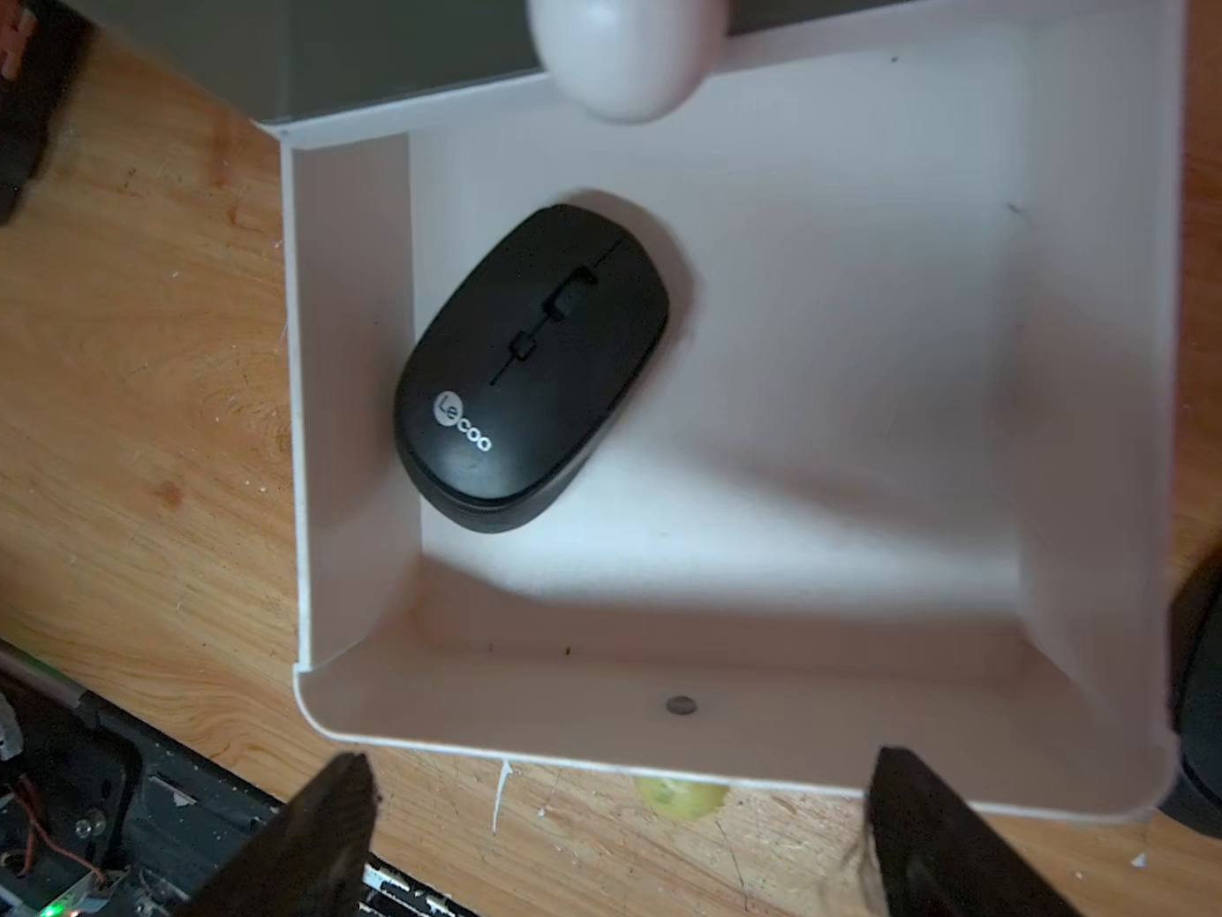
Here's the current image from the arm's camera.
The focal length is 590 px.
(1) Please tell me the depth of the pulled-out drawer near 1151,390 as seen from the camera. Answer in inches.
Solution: It's 4.8 inches away.
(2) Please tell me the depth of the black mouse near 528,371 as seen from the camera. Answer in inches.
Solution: It's 6.5 inches away.
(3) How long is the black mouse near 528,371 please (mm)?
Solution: My estimate is 94 millimeters.
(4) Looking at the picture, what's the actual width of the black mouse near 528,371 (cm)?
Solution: Looks like 5.8 centimeters.
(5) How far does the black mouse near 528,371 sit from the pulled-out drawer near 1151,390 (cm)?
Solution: My estimate is 14.3 centimeters.
